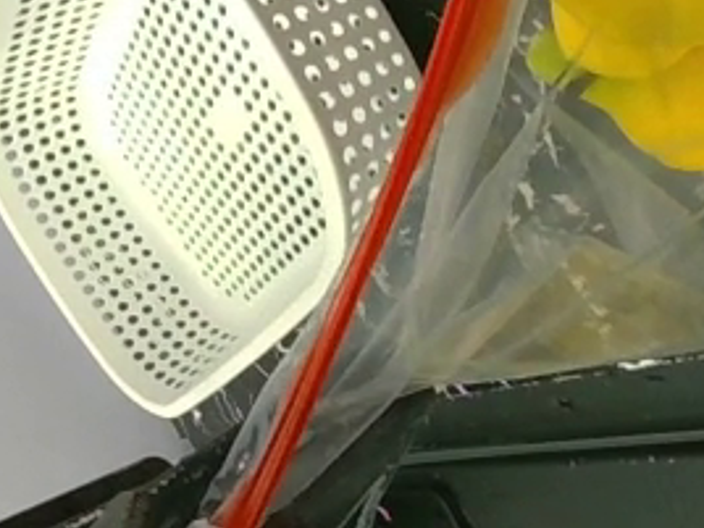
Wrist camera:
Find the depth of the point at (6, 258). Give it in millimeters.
888 mm
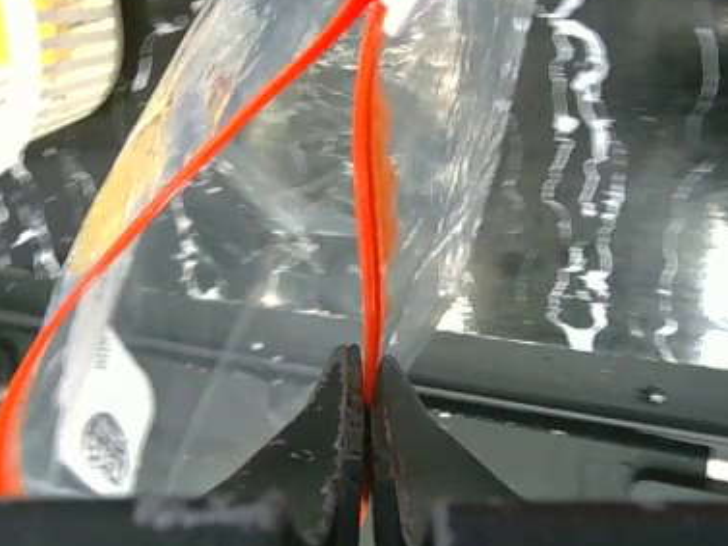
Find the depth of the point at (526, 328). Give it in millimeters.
350 mm
